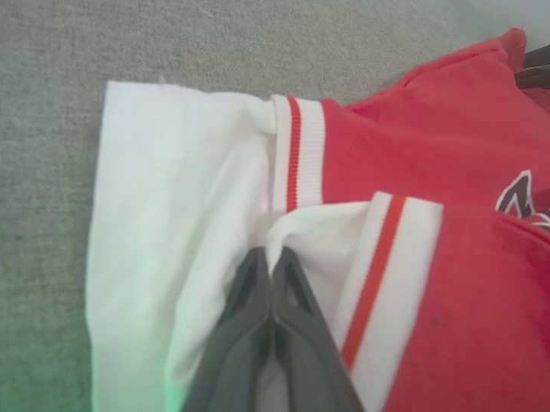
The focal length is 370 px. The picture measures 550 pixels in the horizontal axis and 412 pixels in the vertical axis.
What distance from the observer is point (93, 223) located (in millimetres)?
84

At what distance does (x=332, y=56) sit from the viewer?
154mm

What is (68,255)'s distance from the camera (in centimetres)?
8.2

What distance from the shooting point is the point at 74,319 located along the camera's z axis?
0.256 ft

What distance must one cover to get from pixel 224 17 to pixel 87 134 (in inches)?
2.90

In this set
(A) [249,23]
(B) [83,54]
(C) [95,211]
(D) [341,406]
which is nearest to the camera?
(D) [341,406]

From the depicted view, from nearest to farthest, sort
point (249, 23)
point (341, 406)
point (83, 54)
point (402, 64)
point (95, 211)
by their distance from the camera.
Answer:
1. point (341, 406)
2. point (95, 211)
3. point (83, 54)
4. point (249, 23)
5. point (402, 64)

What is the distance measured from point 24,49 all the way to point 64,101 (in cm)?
2.1

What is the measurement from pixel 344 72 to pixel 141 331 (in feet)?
0.412

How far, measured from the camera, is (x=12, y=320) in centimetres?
7.4

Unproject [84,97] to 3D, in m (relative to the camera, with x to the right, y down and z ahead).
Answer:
(-0.052, -0.030, 0.100)

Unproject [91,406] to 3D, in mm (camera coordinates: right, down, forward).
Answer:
(-36, 40, 74)

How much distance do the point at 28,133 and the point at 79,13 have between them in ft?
0.158

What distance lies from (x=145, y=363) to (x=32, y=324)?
0.024 meters

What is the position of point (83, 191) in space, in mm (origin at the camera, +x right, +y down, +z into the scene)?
(-46, -4, 89)

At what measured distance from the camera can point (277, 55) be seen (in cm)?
13.9

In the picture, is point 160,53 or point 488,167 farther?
point 488,167

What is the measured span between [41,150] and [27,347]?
4.5 centimetres

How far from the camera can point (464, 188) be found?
0.145m

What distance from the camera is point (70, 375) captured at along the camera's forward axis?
7.4 cm

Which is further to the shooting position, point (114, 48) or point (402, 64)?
point (402, 64)

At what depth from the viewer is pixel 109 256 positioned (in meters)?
0.080

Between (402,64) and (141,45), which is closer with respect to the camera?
(141,45)
